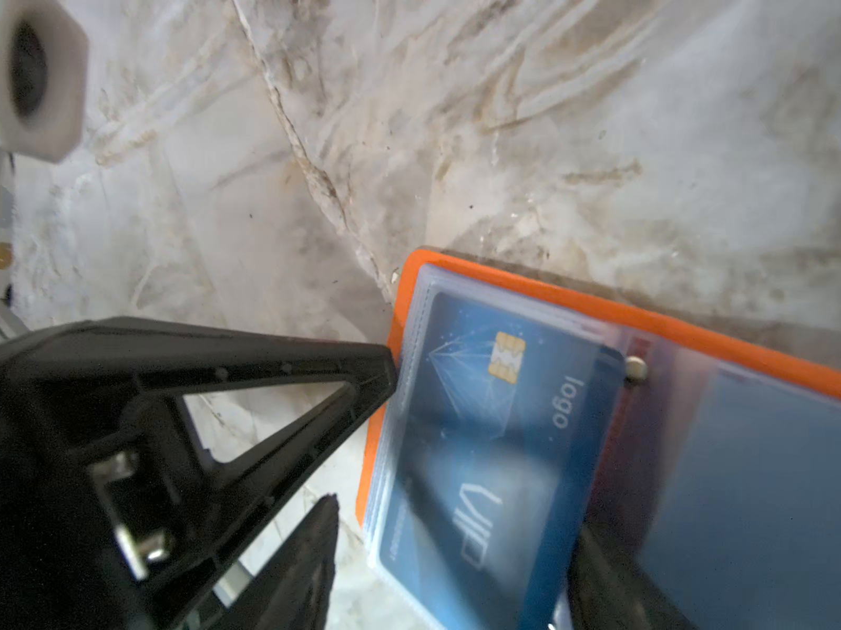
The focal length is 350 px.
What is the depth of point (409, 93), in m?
0.117
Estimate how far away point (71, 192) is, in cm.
24.6
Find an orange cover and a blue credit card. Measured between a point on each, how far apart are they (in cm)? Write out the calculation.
Orange cover: at (815, 373), depth ~ 7.2 cm
Blue credit card: at (517, 386), depth ~ 8.9 cm
Difference in the image plane ~ 5.8 cm
Depth difference = 8.9 - 7.2 = 1.7 cm
Straight-line distance = sqrt(difference in the image plane**2 + depth difference**2) = sqrt(5.8**2 + 1.7**2) = 6.0 cm
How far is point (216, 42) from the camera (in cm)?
16.2
